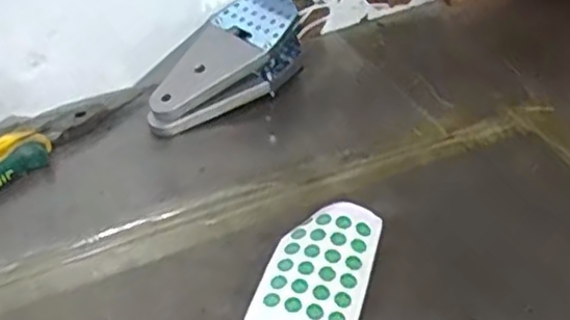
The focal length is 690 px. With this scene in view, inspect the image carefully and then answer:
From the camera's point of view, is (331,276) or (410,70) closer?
(331,276)

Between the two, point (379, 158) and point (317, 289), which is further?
point (379, 158)

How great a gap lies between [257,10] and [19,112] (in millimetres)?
213

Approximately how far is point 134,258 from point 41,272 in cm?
6.0

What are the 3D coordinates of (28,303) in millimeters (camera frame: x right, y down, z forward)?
(-158, 89, 422)

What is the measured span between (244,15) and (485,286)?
29.7 cm

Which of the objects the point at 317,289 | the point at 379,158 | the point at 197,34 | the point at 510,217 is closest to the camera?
the point at 317,289

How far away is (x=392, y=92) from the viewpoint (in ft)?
1.949

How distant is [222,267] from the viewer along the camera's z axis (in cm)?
44.0

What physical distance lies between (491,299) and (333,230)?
101mm

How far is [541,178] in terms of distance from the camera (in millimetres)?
486

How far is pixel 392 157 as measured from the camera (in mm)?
513

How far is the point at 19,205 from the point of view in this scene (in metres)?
0.497

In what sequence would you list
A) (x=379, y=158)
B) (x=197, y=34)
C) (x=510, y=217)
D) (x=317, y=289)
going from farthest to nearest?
(x=197, y=34)
(x=379, y=158)
(x=510, y=217)
(x=317, y=289)

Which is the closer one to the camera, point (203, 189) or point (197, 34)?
point (203, 189)

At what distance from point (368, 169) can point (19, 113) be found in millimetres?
285

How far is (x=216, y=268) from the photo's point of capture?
0.440 meters

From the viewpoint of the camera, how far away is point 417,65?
23.38 inches

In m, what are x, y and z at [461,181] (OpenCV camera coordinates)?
(0.122, 0.015, 0.487)

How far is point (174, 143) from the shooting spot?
54.5 cm

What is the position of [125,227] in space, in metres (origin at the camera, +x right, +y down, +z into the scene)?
(-0.109, 0.046, 0.470)

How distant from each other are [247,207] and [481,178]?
0.538ft

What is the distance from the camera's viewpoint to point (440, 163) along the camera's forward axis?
50.4cm
